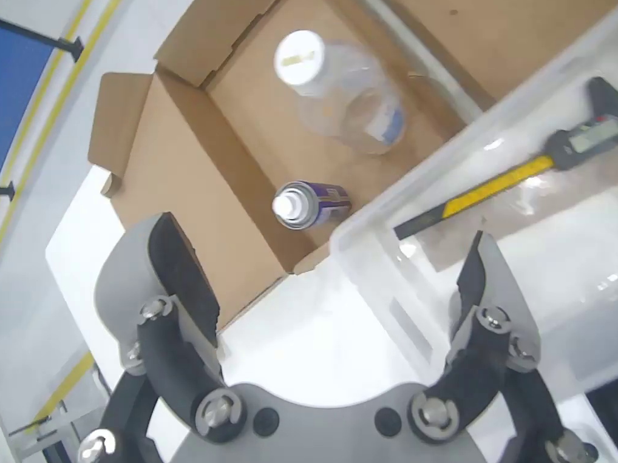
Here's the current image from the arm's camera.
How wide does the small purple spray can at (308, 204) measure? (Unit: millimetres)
42

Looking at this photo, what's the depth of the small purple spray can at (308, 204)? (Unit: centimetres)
26.0

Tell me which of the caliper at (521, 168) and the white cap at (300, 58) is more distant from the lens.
caliper

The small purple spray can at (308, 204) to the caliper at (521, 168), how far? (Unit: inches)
7.8

